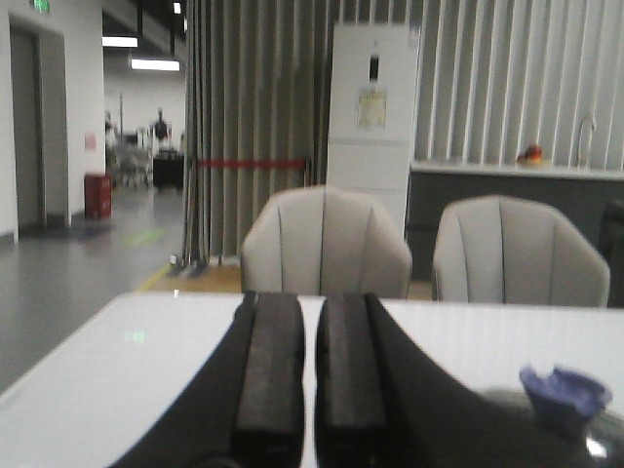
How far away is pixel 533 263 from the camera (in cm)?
137.0

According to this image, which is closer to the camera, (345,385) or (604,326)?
(345,385)

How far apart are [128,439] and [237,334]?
45.9 cm

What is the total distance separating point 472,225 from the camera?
138.7 centimetres

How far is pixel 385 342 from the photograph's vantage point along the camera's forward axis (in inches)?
3.64

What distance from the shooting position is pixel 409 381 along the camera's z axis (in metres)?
0.082

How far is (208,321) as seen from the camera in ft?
2.509

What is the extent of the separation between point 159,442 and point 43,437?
49.8 cm

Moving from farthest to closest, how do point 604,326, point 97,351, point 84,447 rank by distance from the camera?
point 604,326, point 97,351, point 84,447

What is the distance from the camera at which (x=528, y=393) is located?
33.7cm

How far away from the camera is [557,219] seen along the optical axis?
138.1 cm

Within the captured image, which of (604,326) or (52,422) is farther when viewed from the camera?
(604,326)

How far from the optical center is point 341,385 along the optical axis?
0.285ft

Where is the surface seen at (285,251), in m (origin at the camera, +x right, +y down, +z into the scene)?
(-0.079, 0.111, 1.367)

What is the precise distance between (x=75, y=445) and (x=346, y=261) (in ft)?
3.230

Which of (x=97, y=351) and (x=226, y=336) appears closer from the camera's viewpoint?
(x=226, y=336)

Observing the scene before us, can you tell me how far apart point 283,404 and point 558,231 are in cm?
145.9

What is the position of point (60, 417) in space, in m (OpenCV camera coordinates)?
(-0.257, 0.209, 0.492)

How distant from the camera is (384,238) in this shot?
1.342 metres

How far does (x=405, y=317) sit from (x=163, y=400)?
0.452 m

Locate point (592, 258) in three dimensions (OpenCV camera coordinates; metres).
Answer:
(0.749, 0.124, 1.293)

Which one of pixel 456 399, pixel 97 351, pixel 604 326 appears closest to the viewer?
pixel 456 399

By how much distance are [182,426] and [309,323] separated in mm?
723
